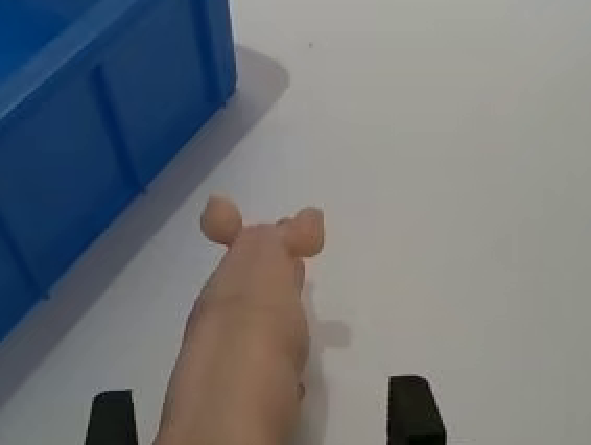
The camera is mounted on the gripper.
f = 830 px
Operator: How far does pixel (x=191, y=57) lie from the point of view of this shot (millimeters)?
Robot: It's 262 mm away.
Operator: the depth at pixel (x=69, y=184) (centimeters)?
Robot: I'd estimate 23.1 cm.
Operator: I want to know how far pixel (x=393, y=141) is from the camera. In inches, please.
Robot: Roughly 11.0 in from the viewpoint.
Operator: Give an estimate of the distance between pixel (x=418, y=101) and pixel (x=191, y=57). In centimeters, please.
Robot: Just about 8.2 cm.
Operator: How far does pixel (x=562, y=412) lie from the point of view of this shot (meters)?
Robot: About 0.214 m.
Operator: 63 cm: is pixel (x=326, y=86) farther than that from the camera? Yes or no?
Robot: no
